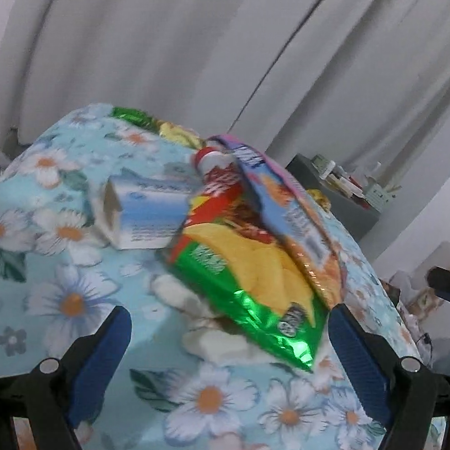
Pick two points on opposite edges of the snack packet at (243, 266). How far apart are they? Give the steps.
Physical size ≈ 7.3 cm
Endpoints: (202, 293), (280, 244)
Size in the image = √((280 − 202)² + (293 − 244)²) = 92 px
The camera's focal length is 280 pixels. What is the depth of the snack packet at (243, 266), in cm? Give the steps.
Distance from the camera = focal length × physical size / size in the image = 280 × 7.3 / 92 = 22.2 cm
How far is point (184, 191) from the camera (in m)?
0.261
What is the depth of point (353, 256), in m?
0.488
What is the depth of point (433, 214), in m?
1.407
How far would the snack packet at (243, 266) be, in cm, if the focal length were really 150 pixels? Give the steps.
Distance from the camera = focal length × physical size / size in the image = 150 × 7.3 / 92 = 11.9 cm
